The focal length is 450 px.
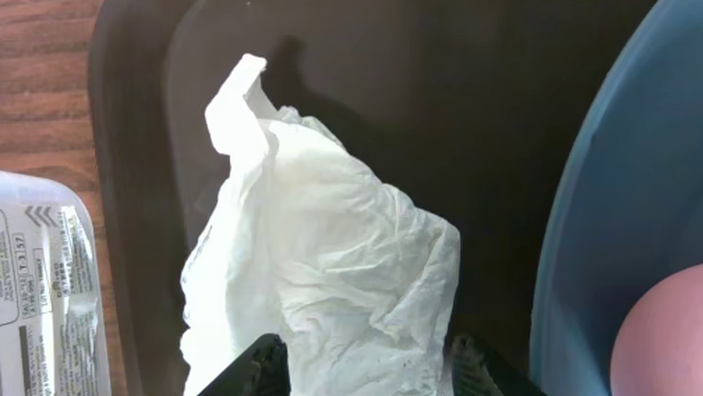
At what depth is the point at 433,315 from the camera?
4.11 inches

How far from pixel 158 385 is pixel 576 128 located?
14.0cm

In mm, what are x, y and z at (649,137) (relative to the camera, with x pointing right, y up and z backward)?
(75, 15, -111)

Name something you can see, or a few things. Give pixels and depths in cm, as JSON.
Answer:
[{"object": "dark-blue plate", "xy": [656, 154], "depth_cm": 11.2}, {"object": "crumpled white tissue", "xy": [335, 267], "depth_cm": 10.6}]

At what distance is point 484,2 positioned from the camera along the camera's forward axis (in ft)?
0.42

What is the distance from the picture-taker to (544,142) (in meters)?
0.12

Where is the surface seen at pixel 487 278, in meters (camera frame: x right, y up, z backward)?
(0.037, -0.022, -0.123)

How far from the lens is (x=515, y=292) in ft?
0.40

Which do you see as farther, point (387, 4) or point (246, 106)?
point (387, 4)

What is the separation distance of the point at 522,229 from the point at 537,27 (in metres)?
0.06

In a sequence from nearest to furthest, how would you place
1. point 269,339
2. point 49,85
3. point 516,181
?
point 269,339, point 516,181, point 49,85

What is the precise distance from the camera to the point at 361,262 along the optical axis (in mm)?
105

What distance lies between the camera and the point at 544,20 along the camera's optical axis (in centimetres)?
12.5

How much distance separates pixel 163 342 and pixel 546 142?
123mm

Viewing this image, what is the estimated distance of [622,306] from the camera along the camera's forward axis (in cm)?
11.2

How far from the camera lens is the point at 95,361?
0.409 ft

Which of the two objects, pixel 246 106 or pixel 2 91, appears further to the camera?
pixel 2 91

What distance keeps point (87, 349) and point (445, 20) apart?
134mm
